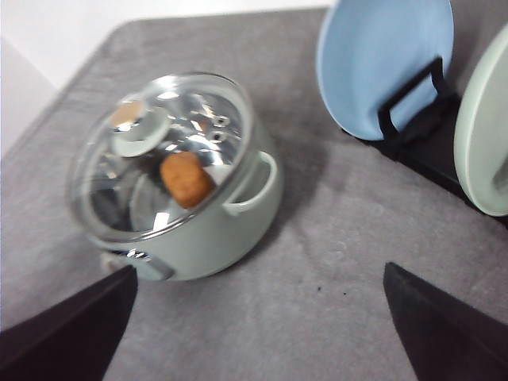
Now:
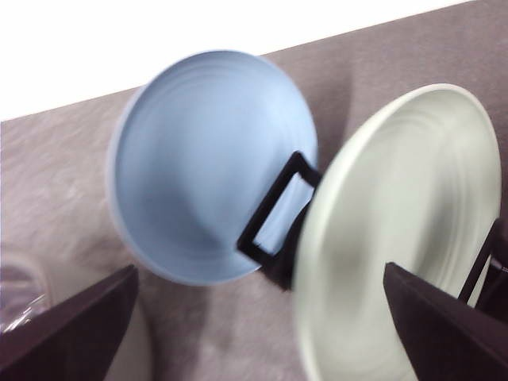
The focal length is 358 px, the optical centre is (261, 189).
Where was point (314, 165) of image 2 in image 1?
[443, 74]
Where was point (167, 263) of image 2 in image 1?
[330, 104]
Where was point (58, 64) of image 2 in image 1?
out of view
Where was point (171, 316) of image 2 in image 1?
[295, 167]
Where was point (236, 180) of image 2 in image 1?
[383, 69]
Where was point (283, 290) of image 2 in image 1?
[393, 160]
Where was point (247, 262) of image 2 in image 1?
[374, 131]
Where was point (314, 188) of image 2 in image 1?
[437, 93]
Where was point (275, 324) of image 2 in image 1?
[382, 180]
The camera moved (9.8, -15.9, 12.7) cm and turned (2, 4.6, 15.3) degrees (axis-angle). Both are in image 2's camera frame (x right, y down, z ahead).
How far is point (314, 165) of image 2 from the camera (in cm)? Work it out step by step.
In image 1: (443, 74)
Lens distortion: small
With the camera's turn undone = (443, 74) rotated by (-2, -4.6, -15.3) degrees = (374, 53)
Shift in y = 53 − 165 = -112 px
Pixels from centre = 53 − 189 = -136 px
Depth = (focal length × move down − pixels from centre × move ahead) / shift = (358 × (-15.9) − (-136) × 12.7) / (-112) = (-5692.2 − (-1727.2)) / (-112) = -3965 / (-112) = 35.4 cm
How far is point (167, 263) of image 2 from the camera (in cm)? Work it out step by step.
In image 1: (330, 104)
Lens distortion: small
With the camera's turn undone = (330, 104) rotated by (-2, -4.6, -15.3) degrees = (278, 107)
Shift in y = 107 − 263 = -156 px
Pixels from centre = 107 − 189 = -82 px
Depth = (focal length × move down − pixels from centre × move ahead) / shift = (358 × (-15.9) − (-82) × 12.7) / (-156) = (-5692.2 − (-1041.4)) / (-156) = -4650.8 / (-156) = 29.8 cm
